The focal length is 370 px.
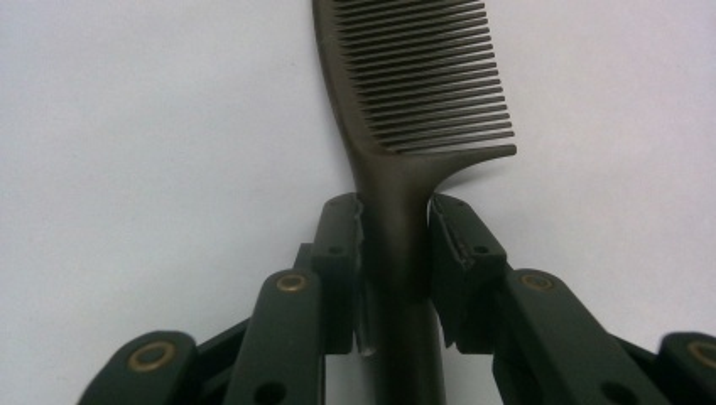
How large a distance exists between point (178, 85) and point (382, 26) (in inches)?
2.58

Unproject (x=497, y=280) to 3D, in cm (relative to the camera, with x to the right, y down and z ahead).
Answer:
(2.7, 1.5, 7.2)

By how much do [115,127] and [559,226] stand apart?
14.4cm

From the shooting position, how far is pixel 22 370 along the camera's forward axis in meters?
0.101

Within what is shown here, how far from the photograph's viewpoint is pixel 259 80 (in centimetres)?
11.6

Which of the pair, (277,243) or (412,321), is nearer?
(412,321)

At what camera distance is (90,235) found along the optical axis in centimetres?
10.7

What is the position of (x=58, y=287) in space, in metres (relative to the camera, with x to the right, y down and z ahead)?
(-0.086, 0.024, 0.104)

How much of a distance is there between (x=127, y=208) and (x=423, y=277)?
0.088 meters

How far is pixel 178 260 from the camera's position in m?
0.108

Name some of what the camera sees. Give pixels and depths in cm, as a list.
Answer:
- dark comb (417,93): 9.6 cm

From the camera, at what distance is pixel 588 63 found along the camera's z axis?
0.128m

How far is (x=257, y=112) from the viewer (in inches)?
4.54

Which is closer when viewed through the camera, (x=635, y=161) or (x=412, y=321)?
(x=412, y=321)

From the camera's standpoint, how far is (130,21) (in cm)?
11.5

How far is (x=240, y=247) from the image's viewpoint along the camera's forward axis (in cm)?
11.0

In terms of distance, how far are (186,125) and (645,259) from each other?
156mm

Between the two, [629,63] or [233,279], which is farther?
[629,63]
